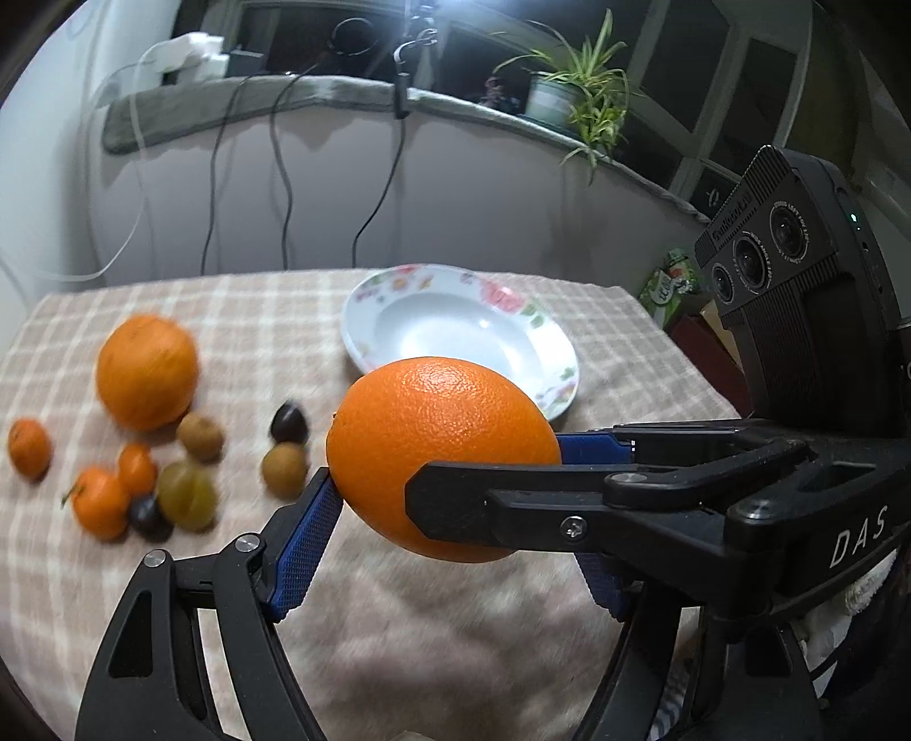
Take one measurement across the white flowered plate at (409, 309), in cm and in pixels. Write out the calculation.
Actual span ≈ 18.0 cm
Edge pixels: (345, 303), (577, 363)
Apparent span = √((577 − 345)² + (363 − 303)²) = 240 px
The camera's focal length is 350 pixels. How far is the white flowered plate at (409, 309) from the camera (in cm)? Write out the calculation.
Depth = focal length × actual span / apparent span = 350 × 18.0 / 240 = 26.2 cm
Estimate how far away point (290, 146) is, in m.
0.346
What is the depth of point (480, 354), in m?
0.278
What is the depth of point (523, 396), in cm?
10.3
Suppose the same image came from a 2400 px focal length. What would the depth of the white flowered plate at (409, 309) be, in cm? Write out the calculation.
Depth = focal length × actual span / apparent span = 2400 × 18.0 / 240 = 180.0 cm
